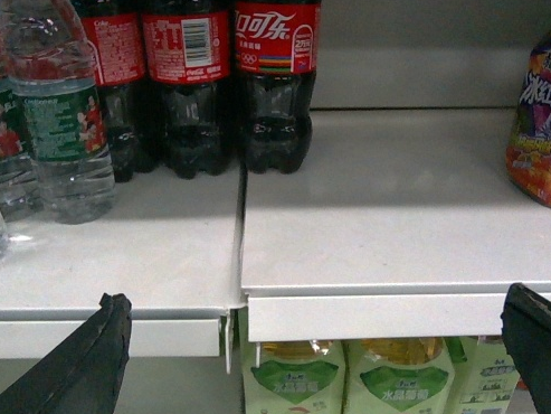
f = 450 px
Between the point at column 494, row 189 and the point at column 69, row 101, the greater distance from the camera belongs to the point at column 494, row 189.
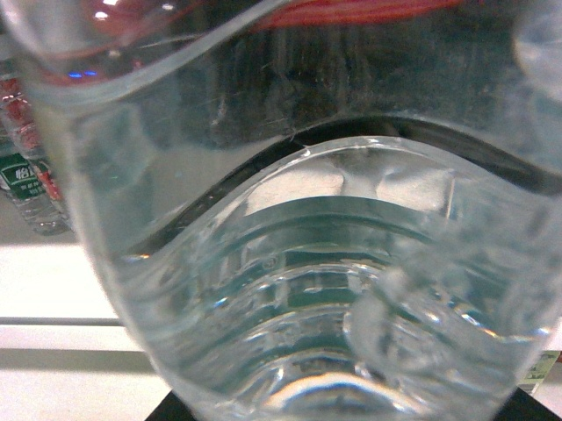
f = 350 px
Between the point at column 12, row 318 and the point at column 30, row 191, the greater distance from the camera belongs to the point at column 30, row 191.
